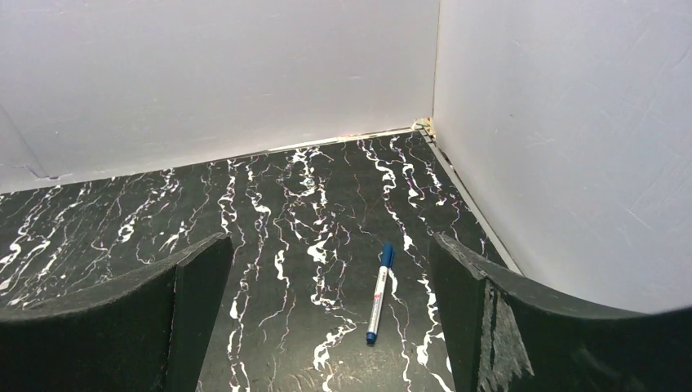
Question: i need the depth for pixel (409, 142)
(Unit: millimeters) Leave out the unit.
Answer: 696

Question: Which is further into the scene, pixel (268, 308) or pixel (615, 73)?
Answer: pixel (268, 308)

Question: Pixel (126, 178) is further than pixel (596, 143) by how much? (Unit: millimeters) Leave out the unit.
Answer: 366

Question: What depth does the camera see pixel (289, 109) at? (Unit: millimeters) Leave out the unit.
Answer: 699

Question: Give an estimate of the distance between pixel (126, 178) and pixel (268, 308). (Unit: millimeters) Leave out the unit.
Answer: 454

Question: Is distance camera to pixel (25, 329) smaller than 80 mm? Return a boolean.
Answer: True

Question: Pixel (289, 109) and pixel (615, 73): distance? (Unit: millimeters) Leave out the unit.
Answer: 536

